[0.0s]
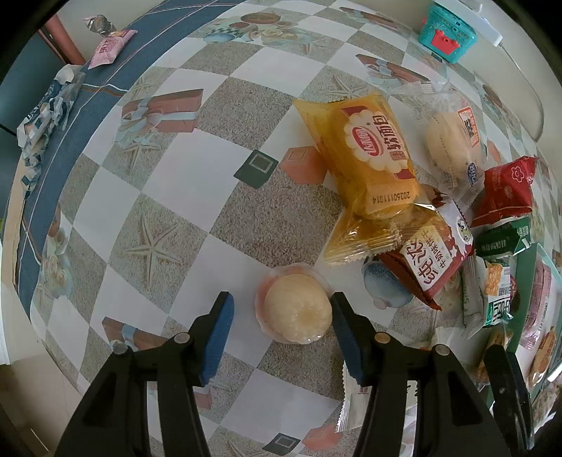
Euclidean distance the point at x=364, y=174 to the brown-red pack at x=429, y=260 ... 6.4 centimeters
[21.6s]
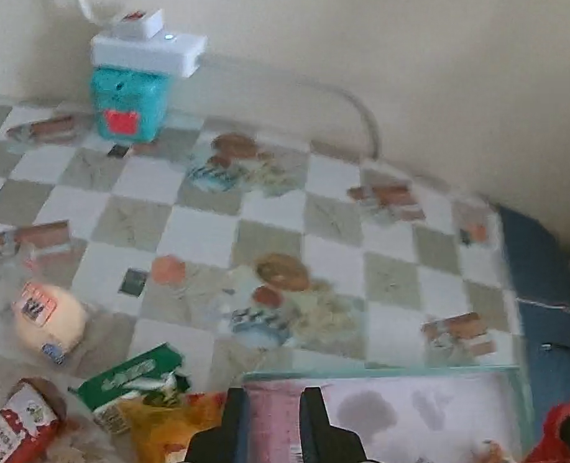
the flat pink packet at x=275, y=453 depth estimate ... 21.8 centimeters
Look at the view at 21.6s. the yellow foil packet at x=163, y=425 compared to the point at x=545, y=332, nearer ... the yellow foil packet at x=163, y=425
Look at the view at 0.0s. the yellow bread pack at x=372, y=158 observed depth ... 9.5 centimeters
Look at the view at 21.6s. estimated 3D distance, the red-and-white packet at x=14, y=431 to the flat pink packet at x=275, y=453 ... 18.6 centimeters
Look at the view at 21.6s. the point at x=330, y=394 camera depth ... 29.0 centimeters
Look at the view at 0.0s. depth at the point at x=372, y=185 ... 9.7 centimeters
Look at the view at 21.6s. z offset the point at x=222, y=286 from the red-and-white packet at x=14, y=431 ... 14.3 centimeters
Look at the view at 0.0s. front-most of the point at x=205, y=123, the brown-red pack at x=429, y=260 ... the brown-red pack at x=429, y=260
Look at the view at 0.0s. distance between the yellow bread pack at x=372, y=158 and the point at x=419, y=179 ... 7.4 centimeters
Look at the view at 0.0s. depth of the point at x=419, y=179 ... 13.6 centimeters
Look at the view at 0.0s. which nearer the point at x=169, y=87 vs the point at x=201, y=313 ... the point at x=201, y=313
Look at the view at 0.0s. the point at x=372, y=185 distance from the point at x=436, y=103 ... 10.4 centimeters
